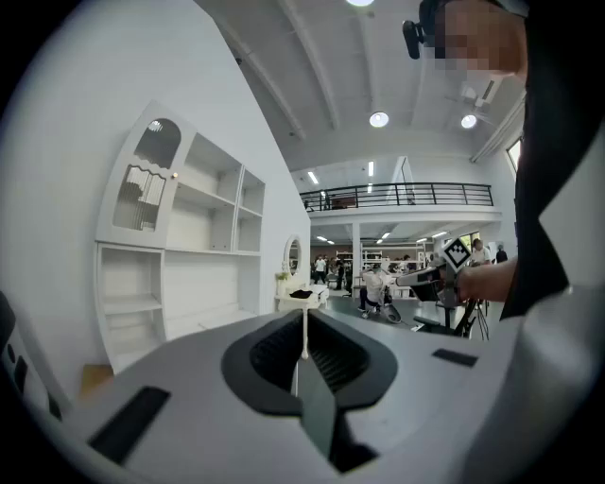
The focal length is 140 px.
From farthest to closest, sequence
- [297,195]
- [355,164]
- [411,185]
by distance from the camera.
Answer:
1. [355,164]
2. [411,185]
3. [297,195]

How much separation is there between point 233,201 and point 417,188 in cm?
544.0

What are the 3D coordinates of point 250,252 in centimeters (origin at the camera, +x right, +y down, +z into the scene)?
(-38.1, 7.6, 99.5)

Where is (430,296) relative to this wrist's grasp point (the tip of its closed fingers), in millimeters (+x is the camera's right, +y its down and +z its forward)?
(320, 85, 169)

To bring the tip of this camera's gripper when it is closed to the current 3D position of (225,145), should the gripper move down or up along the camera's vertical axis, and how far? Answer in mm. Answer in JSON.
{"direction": "up", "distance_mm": 866}

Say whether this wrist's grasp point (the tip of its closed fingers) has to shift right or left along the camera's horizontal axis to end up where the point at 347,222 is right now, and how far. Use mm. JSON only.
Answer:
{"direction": "right", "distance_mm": 1414}

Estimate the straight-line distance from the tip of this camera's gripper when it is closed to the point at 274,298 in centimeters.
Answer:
176.2

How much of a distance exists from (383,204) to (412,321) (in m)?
3.596

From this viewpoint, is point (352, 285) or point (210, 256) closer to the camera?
point (210, 256)

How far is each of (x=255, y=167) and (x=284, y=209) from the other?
28.06 inches

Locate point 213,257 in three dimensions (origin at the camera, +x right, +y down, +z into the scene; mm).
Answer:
(-668, 114, 958)

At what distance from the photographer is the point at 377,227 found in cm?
485.8

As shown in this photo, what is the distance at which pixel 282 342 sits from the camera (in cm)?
8.0

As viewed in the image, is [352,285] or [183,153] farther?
[352,285]

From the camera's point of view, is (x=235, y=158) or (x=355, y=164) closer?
(x=235, y=158)

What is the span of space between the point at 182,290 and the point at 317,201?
186.85 inches

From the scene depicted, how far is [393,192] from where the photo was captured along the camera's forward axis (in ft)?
13.959

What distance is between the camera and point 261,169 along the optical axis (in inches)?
57.00

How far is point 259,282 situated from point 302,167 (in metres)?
5.307

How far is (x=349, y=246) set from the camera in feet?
19.290

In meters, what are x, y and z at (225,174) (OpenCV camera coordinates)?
(-0.592, -0.524, 0.955)

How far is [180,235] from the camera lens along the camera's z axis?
2.378 feet

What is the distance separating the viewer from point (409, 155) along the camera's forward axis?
3821 millimetres

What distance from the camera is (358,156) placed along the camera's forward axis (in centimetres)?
444.6

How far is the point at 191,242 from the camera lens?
79.6cm

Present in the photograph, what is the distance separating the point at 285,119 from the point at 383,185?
163.65 inches

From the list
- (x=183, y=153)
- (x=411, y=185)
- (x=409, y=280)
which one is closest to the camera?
(x=409, y=280)
